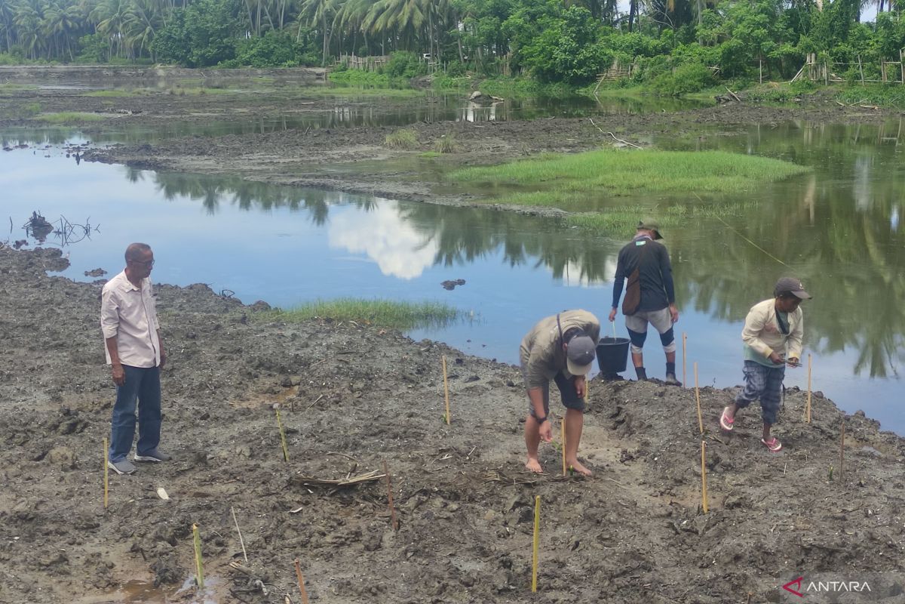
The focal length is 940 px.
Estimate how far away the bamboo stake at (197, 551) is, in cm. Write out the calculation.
Opposite edges: (195, 523), (200, 588)
Physical size: about 36.3 cm
Size in pixels = sqrt((200 - 195)^2 + (588 - 523)^2) = 65 px
Depth = focal length * physical size / size in pixels = 940 * 36.3 / 65 = 525.0 cm
